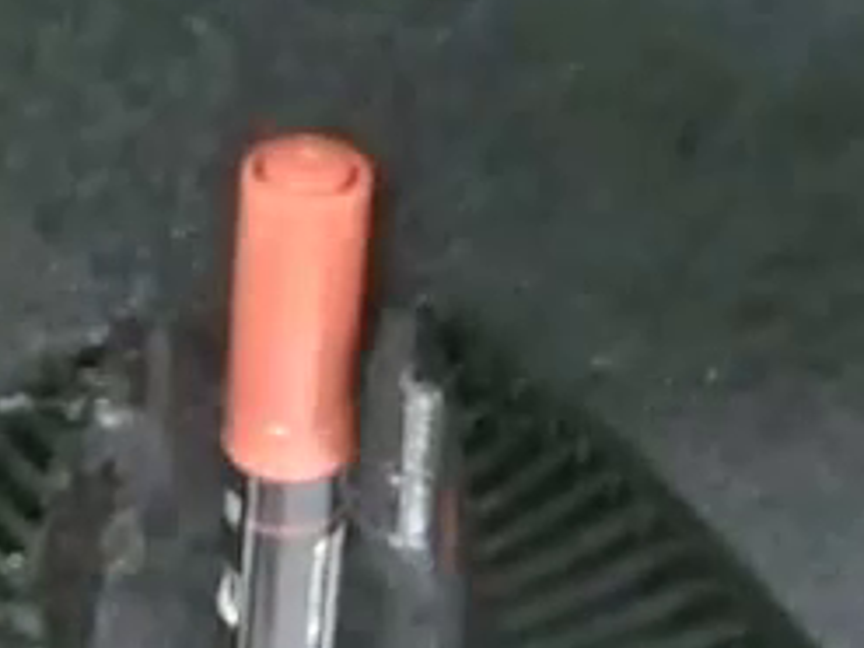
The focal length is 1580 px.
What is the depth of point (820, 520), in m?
0.153
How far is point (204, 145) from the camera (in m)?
0.138
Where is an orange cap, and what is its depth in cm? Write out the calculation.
Position in the image: (309, 183)
Edges: (283, 482), (310, 136)
Size in the image = √((310 − 283)² + (482 − 136)²) = 347 px
Real size ≈ 3.1 cm
Distance from the camera = focal length × real size ÷ size in the image = 1580 × 3.1 ÷ 347 = 14.1 cm
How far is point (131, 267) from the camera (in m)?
0.145
